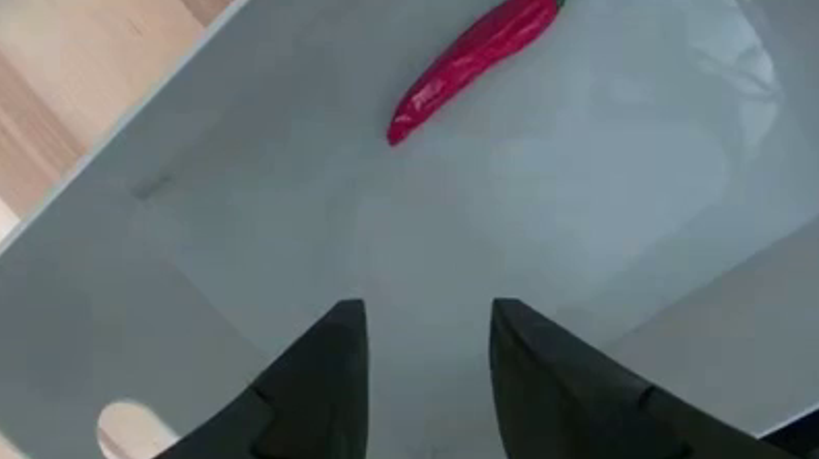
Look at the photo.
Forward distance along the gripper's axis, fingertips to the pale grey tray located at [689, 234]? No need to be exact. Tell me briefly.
Around 74 mm forward.
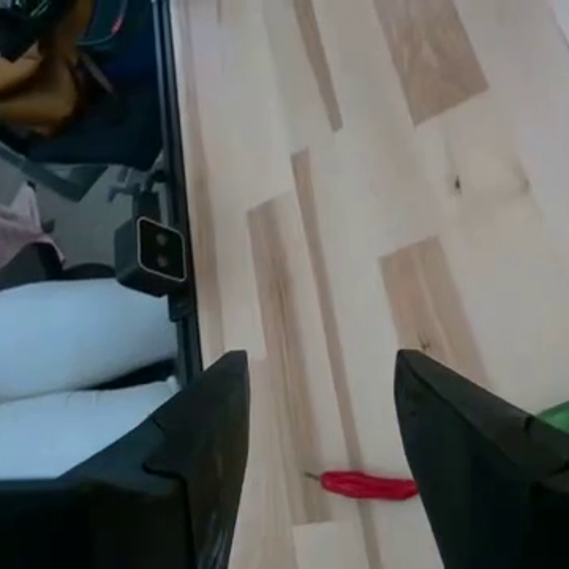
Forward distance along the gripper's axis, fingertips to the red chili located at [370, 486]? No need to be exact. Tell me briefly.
Around 115 mm forward.
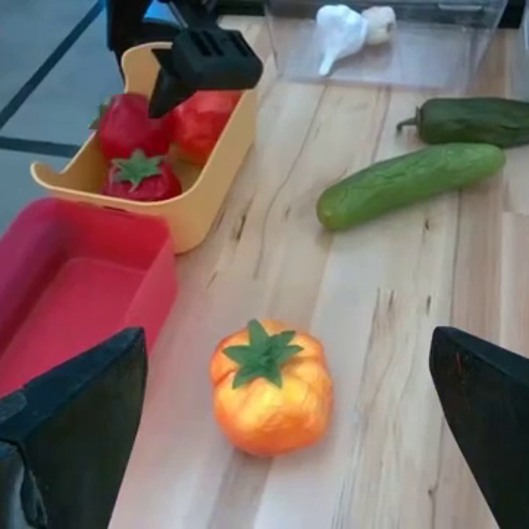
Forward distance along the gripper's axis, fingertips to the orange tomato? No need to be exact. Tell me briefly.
Around 127 mm forward.
